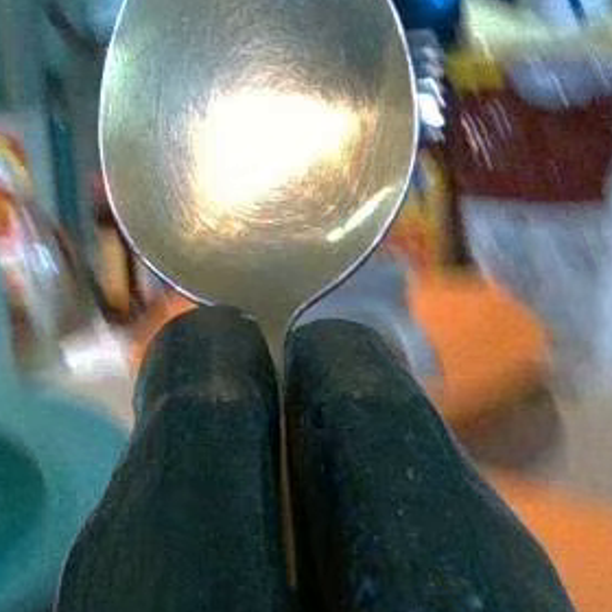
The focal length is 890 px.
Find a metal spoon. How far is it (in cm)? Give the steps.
Pixel: (259, 110)
Endpoints: (123, 6), (397, 210)
Size in the image = √((397 − 123)² + (210 − 6)²) = 342 px
True size ≈ 4.8 cm
Depth = focal length × true size / size in the image = 890 × 4.8 / 342 = 12.5 cm
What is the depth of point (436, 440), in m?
0.070
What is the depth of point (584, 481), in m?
0.347
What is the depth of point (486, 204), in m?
0.439
